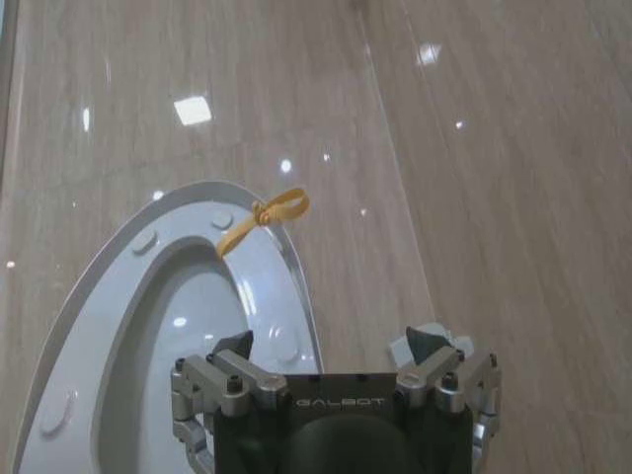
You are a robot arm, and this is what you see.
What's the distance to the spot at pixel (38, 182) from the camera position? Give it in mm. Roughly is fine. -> 762 millimetres.
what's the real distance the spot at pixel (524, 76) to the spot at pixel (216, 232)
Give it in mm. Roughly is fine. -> 450 millimetres.
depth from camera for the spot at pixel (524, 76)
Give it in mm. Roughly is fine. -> 338 millimetres.
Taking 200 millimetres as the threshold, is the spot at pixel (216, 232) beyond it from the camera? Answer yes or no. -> Yes.
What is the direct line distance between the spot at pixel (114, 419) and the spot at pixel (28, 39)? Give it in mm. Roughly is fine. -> 956 millimetres.
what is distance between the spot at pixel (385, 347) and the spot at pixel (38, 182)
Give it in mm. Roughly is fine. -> 867 millimetres.
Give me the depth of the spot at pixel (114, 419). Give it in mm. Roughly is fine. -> 437 millimetres.
